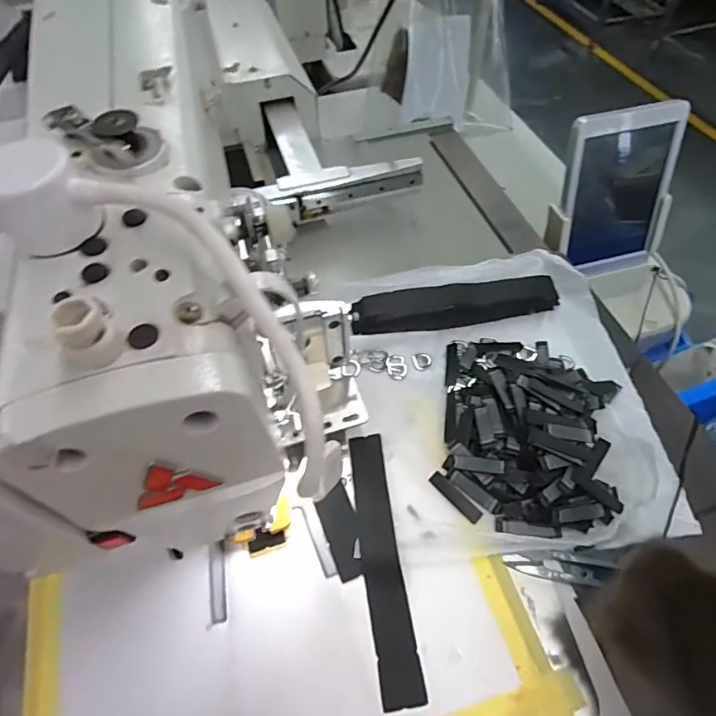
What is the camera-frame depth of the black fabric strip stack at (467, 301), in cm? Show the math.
Opposite edges: (351, 317), (558, 295)
True size across the view ≈ 22.3 cm
Size in the image = √((558 - 351)² + (317 - 295)²) = 208 px
Focal length ≈ 470 px
Depth = focal length × true size / size in the image = 470 × 22.3 / 208 = 50.4 cm
